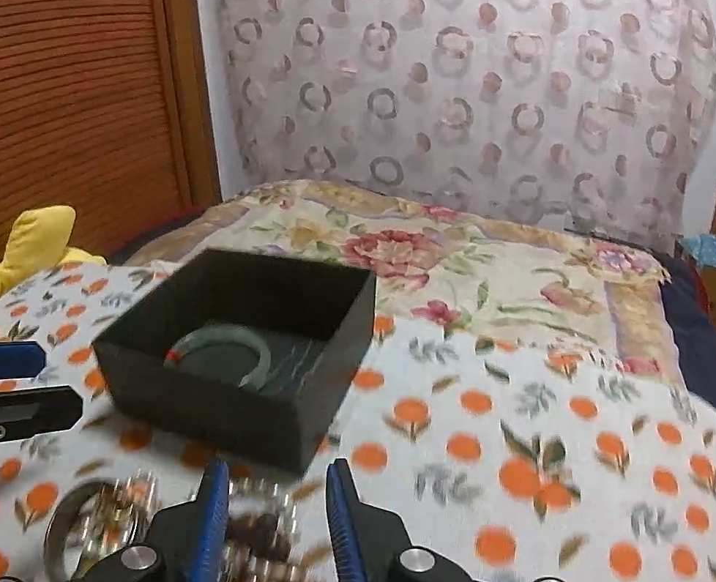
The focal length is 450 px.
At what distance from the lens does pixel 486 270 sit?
107.2cm

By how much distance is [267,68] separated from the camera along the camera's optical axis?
202.7 centimetres

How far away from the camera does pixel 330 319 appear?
1.011 ft

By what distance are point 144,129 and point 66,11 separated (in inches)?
16.99

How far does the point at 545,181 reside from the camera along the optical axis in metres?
1.90

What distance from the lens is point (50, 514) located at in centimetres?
17.5

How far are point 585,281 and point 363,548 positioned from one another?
1.13 metres

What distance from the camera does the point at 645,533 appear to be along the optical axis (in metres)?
0.18

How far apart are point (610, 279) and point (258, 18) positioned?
189.9 cm

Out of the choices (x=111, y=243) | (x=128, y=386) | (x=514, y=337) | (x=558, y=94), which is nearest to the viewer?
(x=128, y=386)

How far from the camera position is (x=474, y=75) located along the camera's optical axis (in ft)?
5.85

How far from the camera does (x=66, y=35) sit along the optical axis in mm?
782

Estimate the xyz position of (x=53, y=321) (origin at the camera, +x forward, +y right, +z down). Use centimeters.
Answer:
(34.0, -27.1, 1.9)

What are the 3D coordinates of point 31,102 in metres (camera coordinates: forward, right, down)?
(0.735, -0.676, -0.452)

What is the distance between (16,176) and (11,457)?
0.82 meters

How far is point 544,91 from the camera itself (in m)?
1.71

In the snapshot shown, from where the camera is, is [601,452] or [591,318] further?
[591,318]

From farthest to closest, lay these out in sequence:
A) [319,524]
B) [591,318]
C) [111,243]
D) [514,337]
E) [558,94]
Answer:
[558,94] → [111,243] → [591,318] → [514,337] → [319,524]

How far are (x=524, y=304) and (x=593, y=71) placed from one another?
1.35 meters

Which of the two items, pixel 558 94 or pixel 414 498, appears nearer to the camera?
pixel 414 498

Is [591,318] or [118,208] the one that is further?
[118,208]

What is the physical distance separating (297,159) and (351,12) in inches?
31.87

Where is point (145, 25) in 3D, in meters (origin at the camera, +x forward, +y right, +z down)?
(1.020, -0.548, -0.788)
